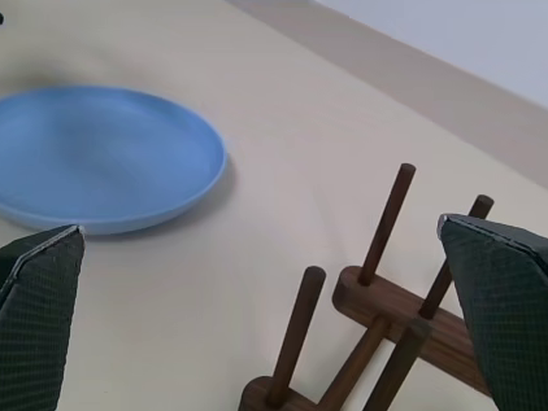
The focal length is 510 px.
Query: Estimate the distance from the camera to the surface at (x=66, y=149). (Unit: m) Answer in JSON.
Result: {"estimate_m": 0.36}
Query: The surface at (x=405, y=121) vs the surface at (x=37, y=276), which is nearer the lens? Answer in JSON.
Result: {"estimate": "surface at (x=37, y=276)"}
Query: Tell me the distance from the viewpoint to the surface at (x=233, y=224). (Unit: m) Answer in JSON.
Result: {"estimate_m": 0.34}
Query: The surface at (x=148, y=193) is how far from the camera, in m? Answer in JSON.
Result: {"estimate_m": 0.34}
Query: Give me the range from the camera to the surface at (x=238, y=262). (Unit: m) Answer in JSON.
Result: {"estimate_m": 0.31}
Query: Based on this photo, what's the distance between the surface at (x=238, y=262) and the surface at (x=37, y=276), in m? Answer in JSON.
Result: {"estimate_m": 0.23}
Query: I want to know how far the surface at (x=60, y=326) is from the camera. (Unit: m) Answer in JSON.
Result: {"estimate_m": 0.08}
